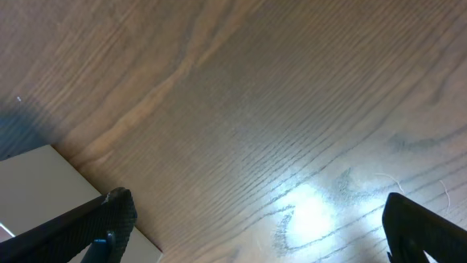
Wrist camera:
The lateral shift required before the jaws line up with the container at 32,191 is 0.220 metres left.
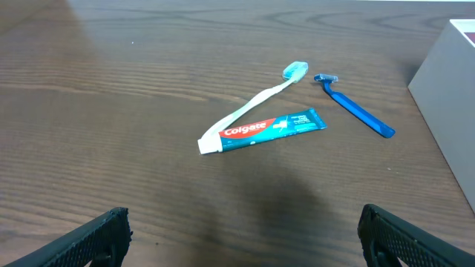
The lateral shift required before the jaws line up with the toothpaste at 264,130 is 0.028 metres right.
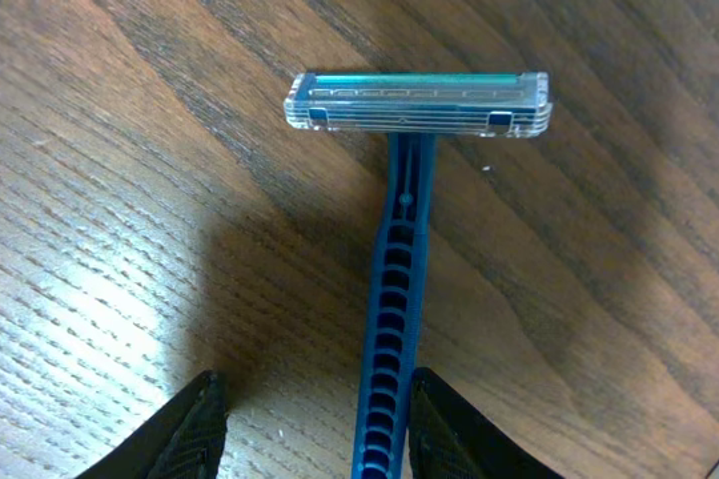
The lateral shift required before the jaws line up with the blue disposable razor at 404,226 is 0.022 metres right.
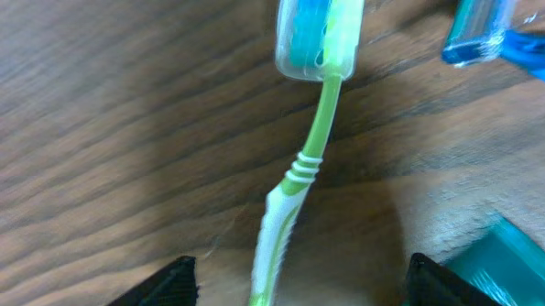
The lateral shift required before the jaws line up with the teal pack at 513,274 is 0.066 metres right.
